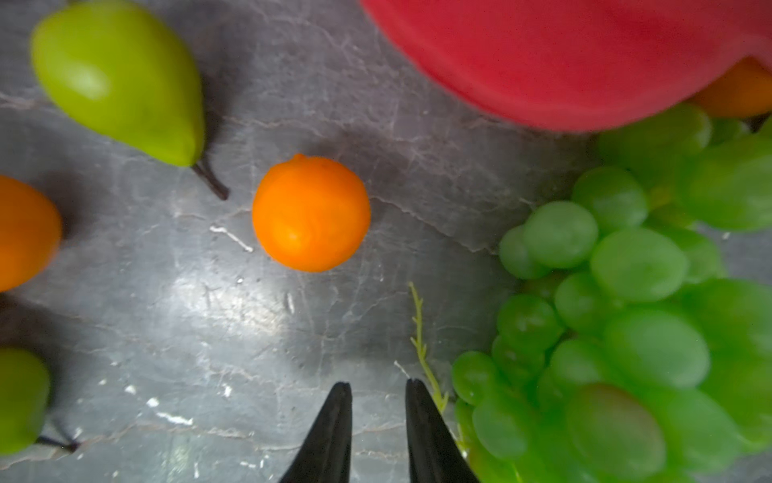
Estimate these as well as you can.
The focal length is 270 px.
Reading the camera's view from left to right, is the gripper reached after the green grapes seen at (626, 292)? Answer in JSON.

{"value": "no"}

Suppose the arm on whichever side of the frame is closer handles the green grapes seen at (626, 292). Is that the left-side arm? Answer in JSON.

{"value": "no"}

